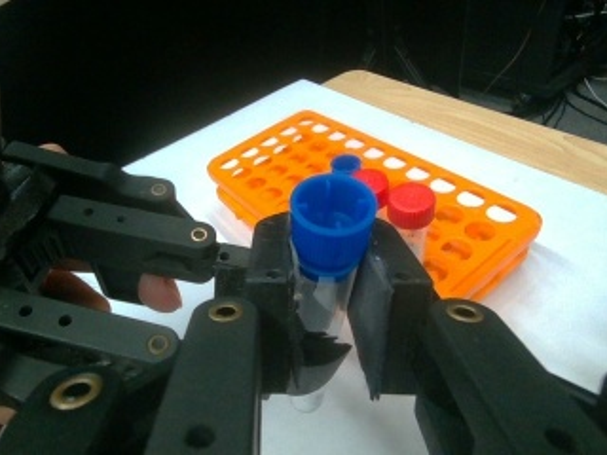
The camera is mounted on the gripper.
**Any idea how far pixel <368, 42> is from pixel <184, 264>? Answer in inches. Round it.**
Roughly 62 inches.

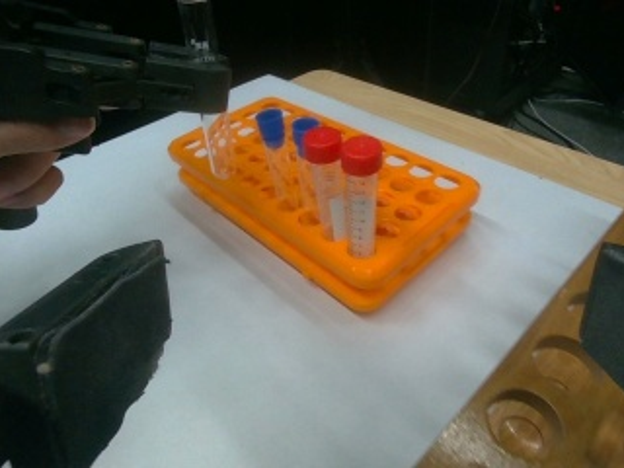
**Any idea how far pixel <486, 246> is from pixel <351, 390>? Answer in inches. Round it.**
Roughly 6 inches.

